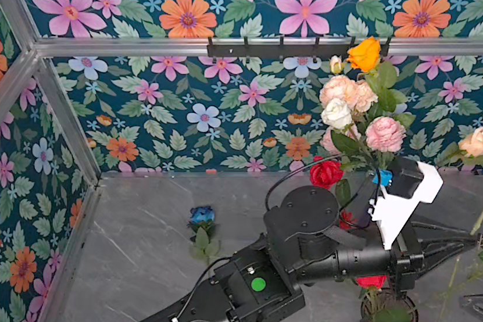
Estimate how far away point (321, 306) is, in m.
0.967
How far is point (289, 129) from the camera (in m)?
1.146
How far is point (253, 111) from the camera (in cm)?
110.4
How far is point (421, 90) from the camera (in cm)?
105.7
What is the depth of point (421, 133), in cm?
116.1
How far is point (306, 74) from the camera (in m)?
1.026
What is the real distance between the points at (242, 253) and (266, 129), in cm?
70.1
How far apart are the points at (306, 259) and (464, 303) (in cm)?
18.0
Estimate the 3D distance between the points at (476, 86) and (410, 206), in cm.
78.4
